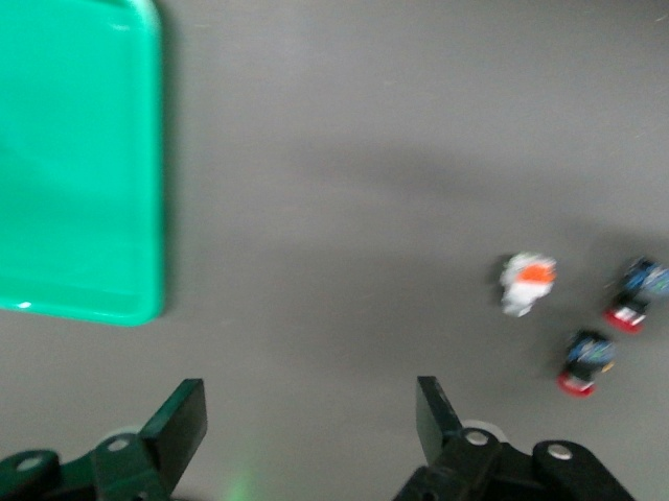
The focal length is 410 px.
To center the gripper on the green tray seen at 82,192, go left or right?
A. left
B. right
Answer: A
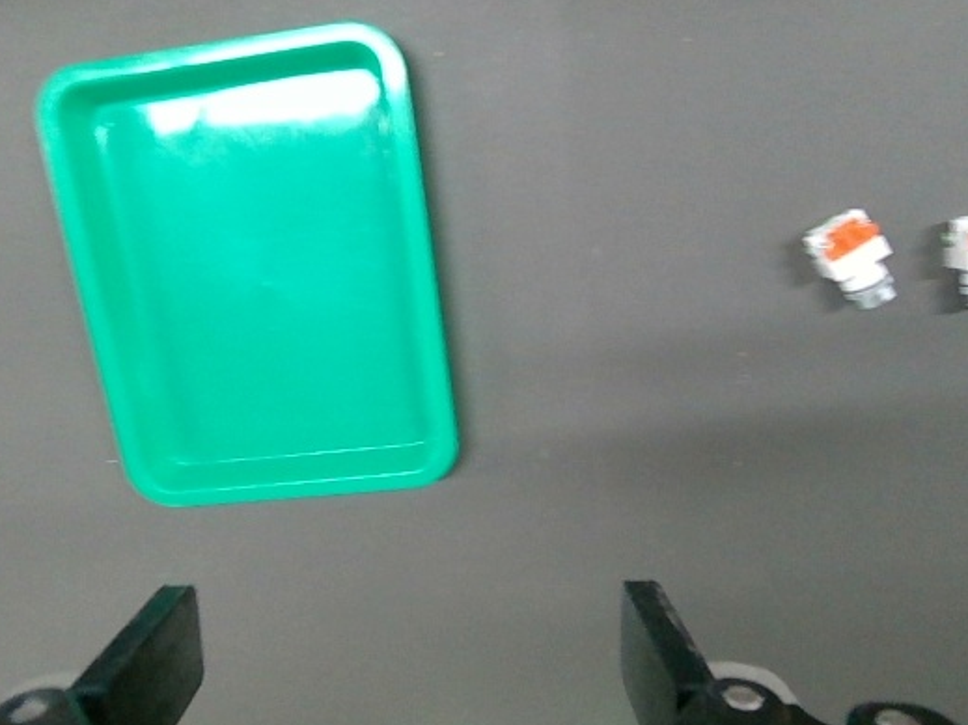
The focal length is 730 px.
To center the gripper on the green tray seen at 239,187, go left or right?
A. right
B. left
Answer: B
